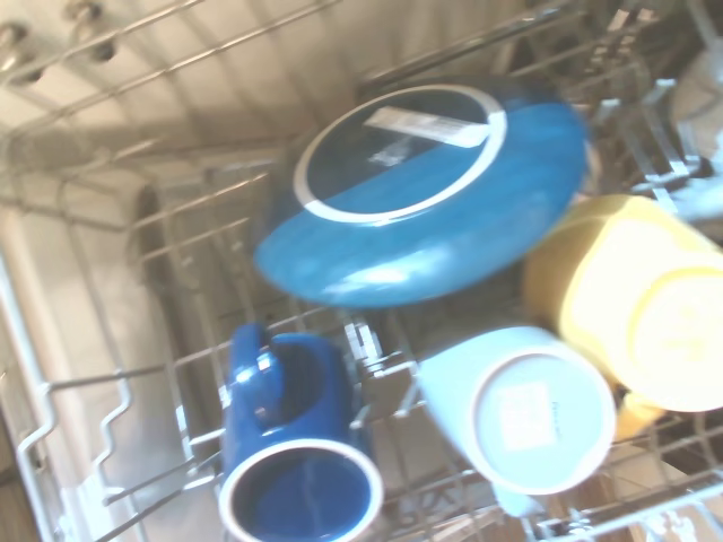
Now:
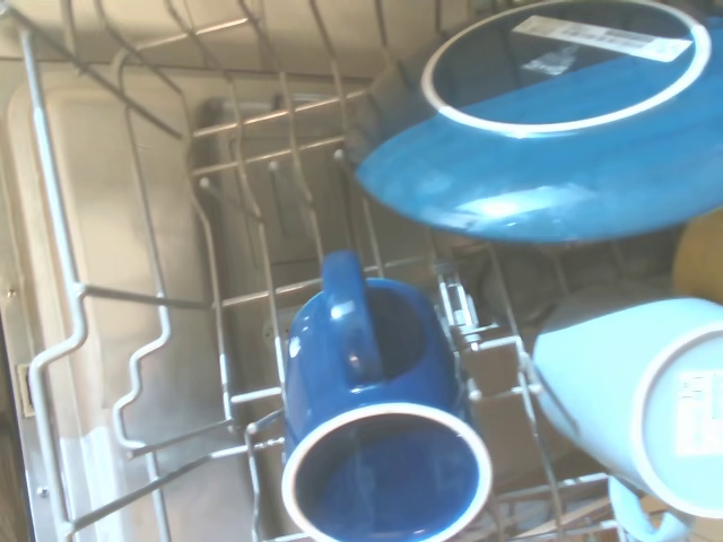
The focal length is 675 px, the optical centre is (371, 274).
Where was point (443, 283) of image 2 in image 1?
[350, 325]
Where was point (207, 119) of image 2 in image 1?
[145, 204]
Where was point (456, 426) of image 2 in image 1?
[346, 450]
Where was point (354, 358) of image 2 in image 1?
[260, 410]
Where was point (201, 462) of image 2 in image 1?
[175, 495]
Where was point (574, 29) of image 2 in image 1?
[410, 120]
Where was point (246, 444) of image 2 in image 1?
[211, 474]
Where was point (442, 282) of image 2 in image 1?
[349, 324]
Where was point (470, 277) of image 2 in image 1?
[374, 315]
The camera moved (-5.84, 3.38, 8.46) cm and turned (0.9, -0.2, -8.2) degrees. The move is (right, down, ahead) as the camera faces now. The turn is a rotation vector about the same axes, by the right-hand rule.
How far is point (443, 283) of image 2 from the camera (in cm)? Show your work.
Match in image 1: (350, 325)
Lens distortion: small
Corrected for the turn = (350, 325) rotated by (-0.9, 0.2, 8.2) degrees = (344, 332)
Disparity in x = 344 - 443 = -99 px
Pixels from centre = 344 - 371 = -27 px
Depth = (focal length · move right - pixels from centre · move ahead) / disparity = (675 · (-5.84) - (-27) · 8.46) / (-99) = (-3942 - (-228.42)) / (-99) = -3713.58 / (-99) = 37.5 cm
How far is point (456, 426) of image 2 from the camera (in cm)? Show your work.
Match in image 1: (346, 450)
Lens distortion: small
Corrected for the turn = (346, 450) rotated by (-0.9, 0.2, 8.2) degrees = (323, 456)
Disparity in x = 323 - 456 = -133 px
Pixels from centre = 323 - 371 = -48 px
Depth = (focal length · move right - pixels from centre · move ahead) / disparity = (675 · (-5.84) - (-48) · 8.46) / (-133) = (-3942 - (-406.08)) / (-133) = -3535.92 / (-133) = 26.6 cm
